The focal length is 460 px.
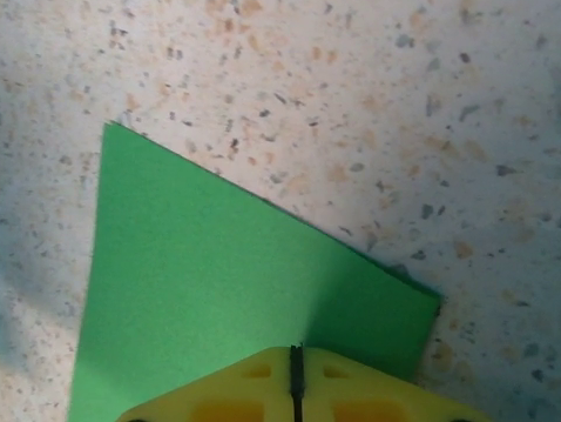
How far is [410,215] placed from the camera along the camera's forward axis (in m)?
0.079

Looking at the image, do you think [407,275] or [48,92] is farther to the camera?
[48,92]

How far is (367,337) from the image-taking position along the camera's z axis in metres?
0.087

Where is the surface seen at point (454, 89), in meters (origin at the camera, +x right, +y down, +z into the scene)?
(0.027, -0.019, 0.071)

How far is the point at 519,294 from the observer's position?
71 mm

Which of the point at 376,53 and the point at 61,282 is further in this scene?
the point at 61,282

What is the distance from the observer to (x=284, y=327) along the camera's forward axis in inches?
3.91

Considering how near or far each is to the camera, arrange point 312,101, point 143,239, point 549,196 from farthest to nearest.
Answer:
point 143,239 → point 312,101 → point 549,196

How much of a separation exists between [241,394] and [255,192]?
4.2 cm

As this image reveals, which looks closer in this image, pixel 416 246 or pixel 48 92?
pixel 416 246

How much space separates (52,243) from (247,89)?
10.0cm

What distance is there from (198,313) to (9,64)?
109mm

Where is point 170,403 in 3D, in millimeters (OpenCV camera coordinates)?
(-16, 29, 69)

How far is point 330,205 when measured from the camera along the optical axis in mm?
88

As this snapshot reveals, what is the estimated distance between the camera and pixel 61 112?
139 mm

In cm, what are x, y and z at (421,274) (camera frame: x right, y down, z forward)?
(2.5, 1.1, 8.0)

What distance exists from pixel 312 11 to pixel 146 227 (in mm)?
70

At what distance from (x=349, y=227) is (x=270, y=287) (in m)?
0.024

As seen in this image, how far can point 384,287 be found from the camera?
84 millimetres

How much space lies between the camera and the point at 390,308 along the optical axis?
0.274 feet

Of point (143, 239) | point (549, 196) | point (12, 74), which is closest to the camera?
point (549, 196)

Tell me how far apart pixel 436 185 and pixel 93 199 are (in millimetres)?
102

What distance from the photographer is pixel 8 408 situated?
0.207 m
